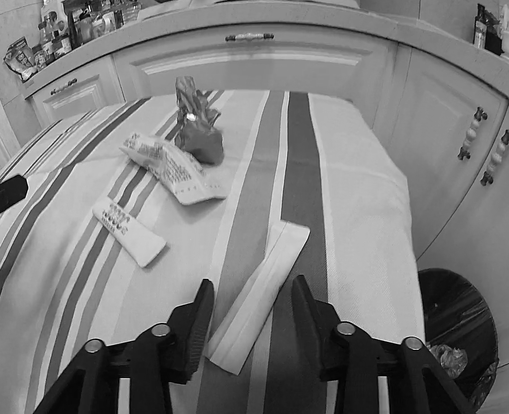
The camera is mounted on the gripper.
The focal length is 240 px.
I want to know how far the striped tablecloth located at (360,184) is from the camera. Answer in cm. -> Roughly 18.2 cm.
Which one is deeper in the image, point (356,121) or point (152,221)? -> It would be point (356,121).
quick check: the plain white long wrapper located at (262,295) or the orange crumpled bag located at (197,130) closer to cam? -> Going with the plain white long wrapper.
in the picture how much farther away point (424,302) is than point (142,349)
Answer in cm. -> Close to 27.5 cm.
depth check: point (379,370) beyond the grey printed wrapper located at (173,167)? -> no
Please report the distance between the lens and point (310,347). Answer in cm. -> I'd say 7.7 cm.
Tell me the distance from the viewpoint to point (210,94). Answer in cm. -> That's 35.5 cm.
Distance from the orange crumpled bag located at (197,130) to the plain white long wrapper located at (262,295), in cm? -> Straight line: 13.8 cm.
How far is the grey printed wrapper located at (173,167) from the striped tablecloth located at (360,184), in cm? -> Just about 14.9 cm.
